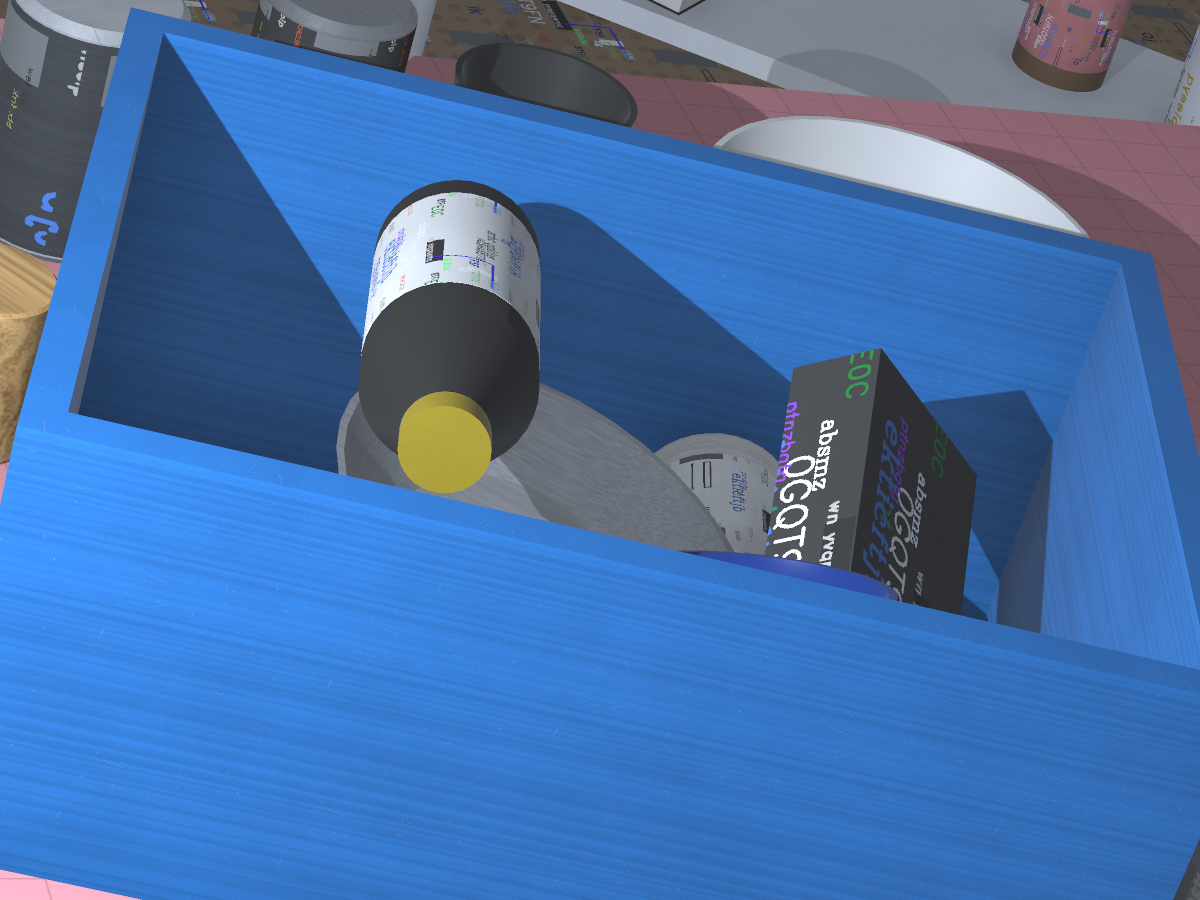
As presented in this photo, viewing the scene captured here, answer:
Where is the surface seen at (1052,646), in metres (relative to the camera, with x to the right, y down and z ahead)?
(0.144, 0.062, 1.216)

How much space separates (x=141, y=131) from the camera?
56.50 inches

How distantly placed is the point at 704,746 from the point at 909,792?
0.226ft

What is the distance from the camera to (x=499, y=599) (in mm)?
1200

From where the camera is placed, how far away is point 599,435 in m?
1.41

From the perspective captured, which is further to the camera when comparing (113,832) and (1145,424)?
(1145,424)

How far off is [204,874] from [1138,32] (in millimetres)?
3205

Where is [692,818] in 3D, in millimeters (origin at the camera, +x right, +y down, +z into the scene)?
(30, 120, 1244)

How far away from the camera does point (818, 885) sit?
1257mm

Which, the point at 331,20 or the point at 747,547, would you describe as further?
the point at 331,20

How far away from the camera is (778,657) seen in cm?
121.0

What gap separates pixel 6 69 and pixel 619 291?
0.28 metres

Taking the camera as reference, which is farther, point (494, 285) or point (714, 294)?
point (714, 294)

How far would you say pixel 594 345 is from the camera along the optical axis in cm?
148.1

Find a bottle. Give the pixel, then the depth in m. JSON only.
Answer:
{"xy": [452, 332], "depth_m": 1.254}

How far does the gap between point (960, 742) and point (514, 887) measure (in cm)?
15.6

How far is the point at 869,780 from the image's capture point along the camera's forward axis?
123.5cm

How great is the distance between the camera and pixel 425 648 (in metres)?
1.21
